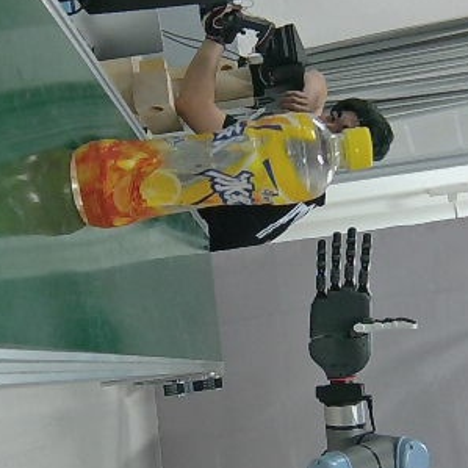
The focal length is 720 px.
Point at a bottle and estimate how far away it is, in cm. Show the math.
Position in the image: (279, 158)
Edge pixels: (72, 186), (371, 147)
Span in the image = √((371 − 72)² + (186 − 147)²) = 302 px
Physical span ≈ 22.3 cm
Depth = focal length × physical span / span in the image = 720 × 22.3 / 302 = 53.2 cm
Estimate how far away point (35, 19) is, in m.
0.492
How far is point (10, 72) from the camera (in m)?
0.428
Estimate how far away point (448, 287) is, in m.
1.633
